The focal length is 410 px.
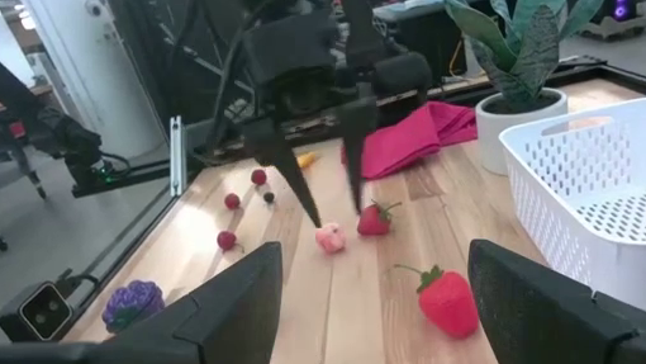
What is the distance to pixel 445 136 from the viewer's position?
1.994 feet

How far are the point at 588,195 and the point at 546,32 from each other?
16.1cm

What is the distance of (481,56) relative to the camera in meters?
0.45

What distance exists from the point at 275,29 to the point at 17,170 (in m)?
4.70

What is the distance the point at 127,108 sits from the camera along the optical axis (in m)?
4.17

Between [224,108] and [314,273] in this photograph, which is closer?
[224,108]

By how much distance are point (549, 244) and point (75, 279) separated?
1.586 feet

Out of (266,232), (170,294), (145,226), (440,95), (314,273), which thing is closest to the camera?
(314,273)

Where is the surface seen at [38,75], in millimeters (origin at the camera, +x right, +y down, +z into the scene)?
(-2587, -968, 3801)

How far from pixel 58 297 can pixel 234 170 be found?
1.202ft

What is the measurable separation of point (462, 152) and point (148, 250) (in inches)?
17.18

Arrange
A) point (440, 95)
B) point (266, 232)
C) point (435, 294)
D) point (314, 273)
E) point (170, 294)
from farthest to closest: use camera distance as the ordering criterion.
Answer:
point (440, 95)
point (266, 232)
point (170, 294)
point (314, 273)
point (435, 294)

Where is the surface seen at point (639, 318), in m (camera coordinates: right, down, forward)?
(0.049, 0.021, 0.062)

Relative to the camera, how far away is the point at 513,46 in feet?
1.45

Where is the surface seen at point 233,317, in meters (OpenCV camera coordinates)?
(-0.015, 0.023, 0.071)

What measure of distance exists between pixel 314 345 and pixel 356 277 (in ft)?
0.27

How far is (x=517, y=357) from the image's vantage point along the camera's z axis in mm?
82

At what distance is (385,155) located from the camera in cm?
58.0

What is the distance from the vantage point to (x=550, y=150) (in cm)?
37.0

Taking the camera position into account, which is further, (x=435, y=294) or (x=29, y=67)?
(x=29, y=67)

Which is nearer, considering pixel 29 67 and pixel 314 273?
pixel 314 273

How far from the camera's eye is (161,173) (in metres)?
0.82

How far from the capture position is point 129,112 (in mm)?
4192
